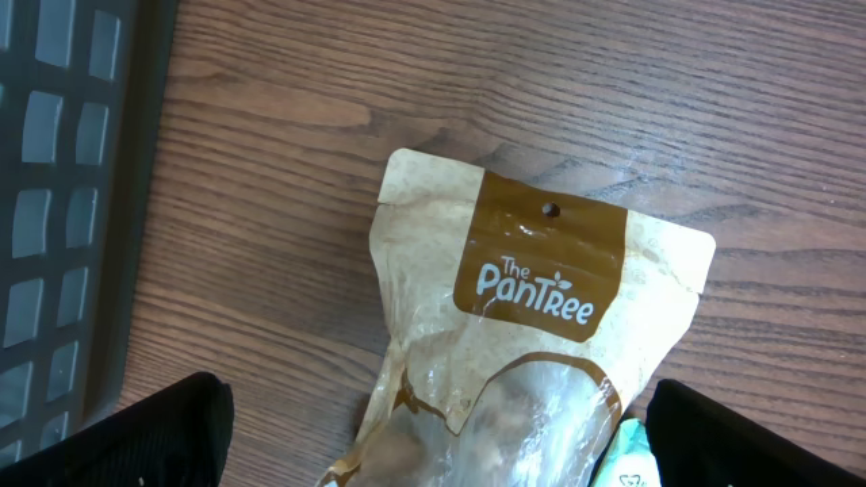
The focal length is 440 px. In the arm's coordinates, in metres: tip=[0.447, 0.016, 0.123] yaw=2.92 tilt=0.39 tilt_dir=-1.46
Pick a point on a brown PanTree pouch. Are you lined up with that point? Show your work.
Brown PanTree pouch: pixel (543, 282)
Going straight down, the gripper lands at: (460, 308)
Offset right in the image ≈ 0.033 m
Offset up in the image ≈ 0.011 m
Image right, in the arm's axes = (cos(yaw), sin(yaw)) = (cos(2.92), sin(2.92)) = (-0.976, 0.220)
Image up, in the arm's axes = (-sin(yaw), cos(yaw)) = (-0.220, -0.976)
Move = offset right * image right + offset up * image up = 0.033 * (-0.976, 0.220) + 0.011 * (-0.220, -0.976) = (-0.035, -0.003) m
Goal = tip + move = (0.447, 0.016) + (-0.035, -0.003) = (0.412, 0.013) m
Length of the move = sqrt((-0.035)^2 + (-0.003)^2) = 0.035 m
Lined up (within 0.02 m)? 0.035 >= 0.02, so no
